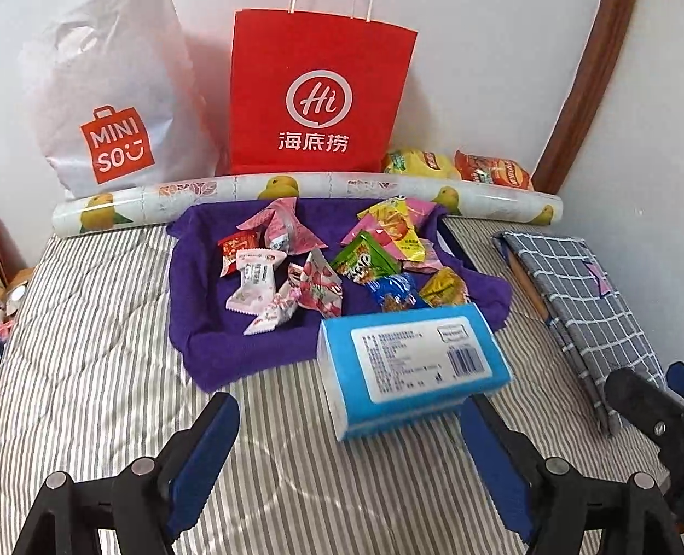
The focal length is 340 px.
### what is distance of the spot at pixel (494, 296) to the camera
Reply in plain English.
From where the picture was taken, the spot at pixel (494, 296) is about 0.357 m away.

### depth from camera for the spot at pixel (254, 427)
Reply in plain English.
In camera coordinates, the spot at pixel (254, 427) has a depth of 0.252 m.

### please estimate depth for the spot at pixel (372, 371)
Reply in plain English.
The scene depth at the spot at pixel (372, 371) is 0.244 m.

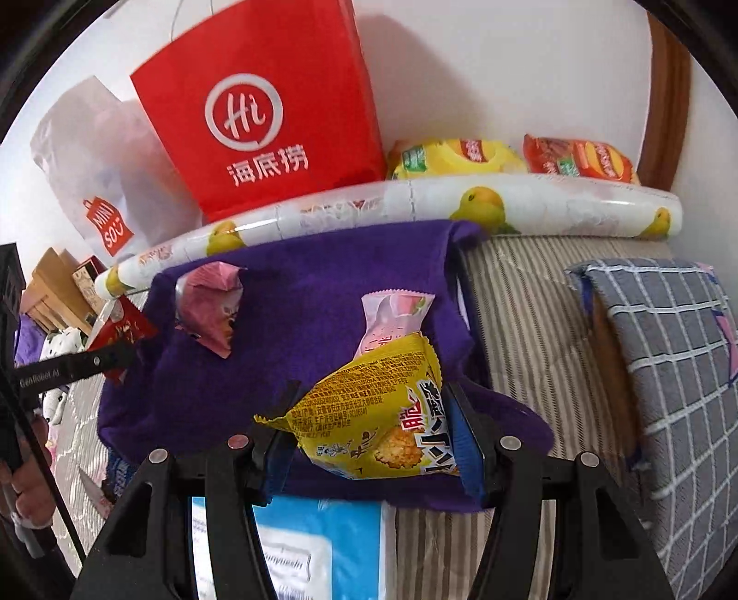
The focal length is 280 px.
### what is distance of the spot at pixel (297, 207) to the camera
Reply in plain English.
From where the picture was taken, the spot at pixel (297, 207) is about 0.237 m away.

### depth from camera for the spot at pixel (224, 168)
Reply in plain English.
In camera coordinates, the spot at pixel (224, 168) has a depth of 0.246 m.

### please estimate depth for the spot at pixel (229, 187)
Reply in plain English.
The scene depth at the spot at pixel (229, 187) is 0.267 m.

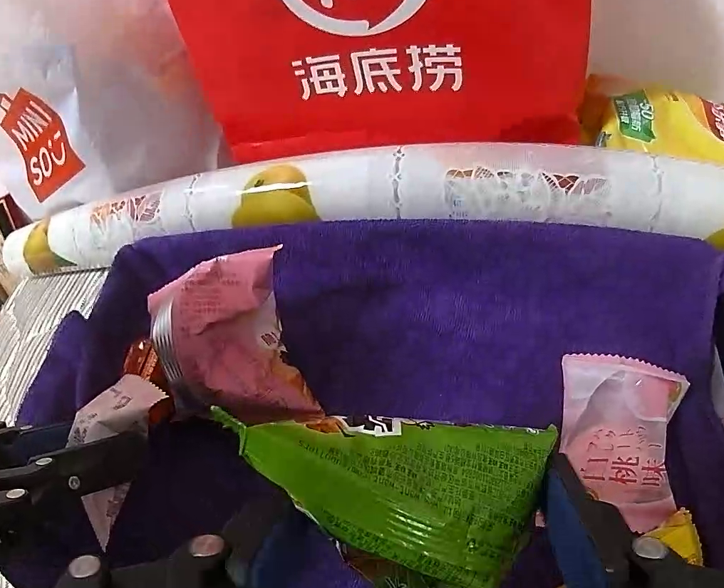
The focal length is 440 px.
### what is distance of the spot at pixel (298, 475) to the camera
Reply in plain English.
From where the picture was taken, the spot at pixel (298, 475) is about 0.089 m away.

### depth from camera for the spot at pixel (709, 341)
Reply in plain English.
In camera coordinates, the spot at pixel (709, 341) has a depth of 0.133 m.

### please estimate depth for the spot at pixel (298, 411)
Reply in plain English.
The scene depth at the spot at pixel (298, 411) is 0.181 m.

